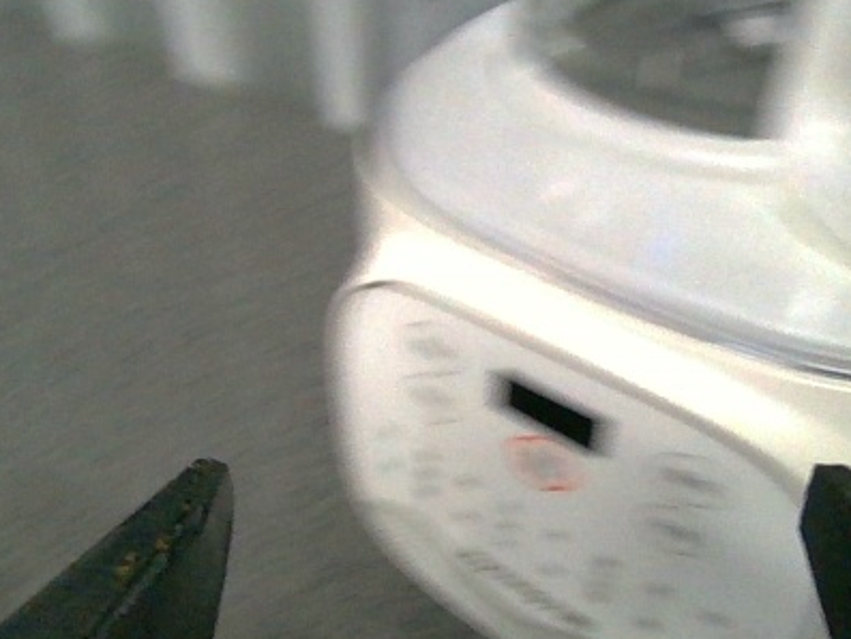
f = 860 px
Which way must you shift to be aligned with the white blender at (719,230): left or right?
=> right
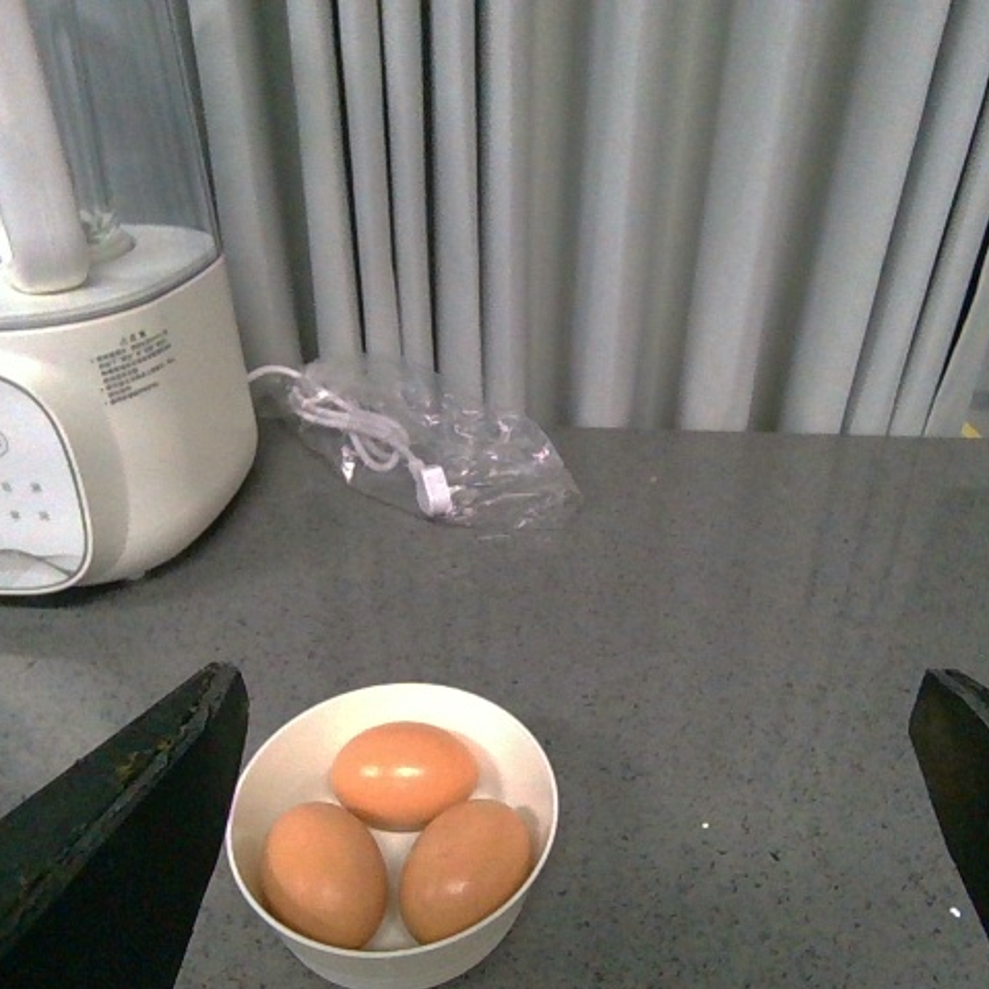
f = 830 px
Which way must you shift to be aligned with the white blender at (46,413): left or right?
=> left
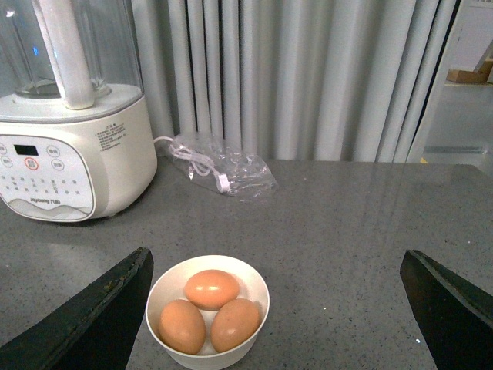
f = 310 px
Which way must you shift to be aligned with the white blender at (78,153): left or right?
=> left
